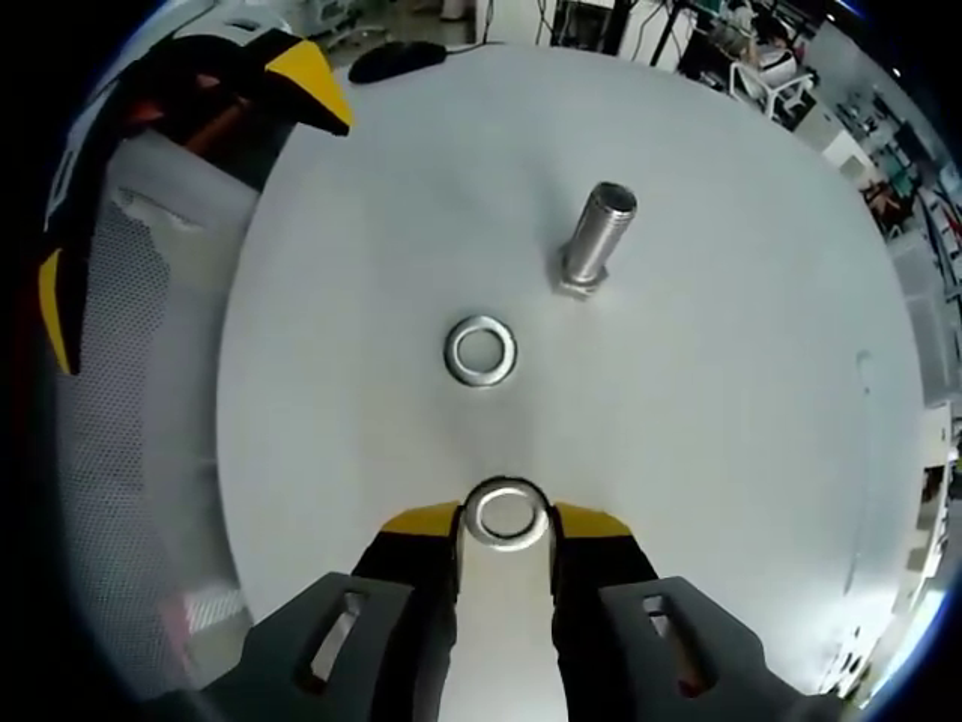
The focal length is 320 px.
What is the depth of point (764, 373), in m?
0.16
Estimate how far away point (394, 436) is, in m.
0.14
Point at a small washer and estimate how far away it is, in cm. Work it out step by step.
Location: (475, 324)
Endpoints: (444, 351), (516, 351)
Apparent size = 516 - 444 = 72 px
Real size ~ 3.5 cm
Depth = focal length * real size / apparent size = 320 * 3.5 / 72 = 15.6 cm
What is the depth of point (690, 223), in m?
0.18
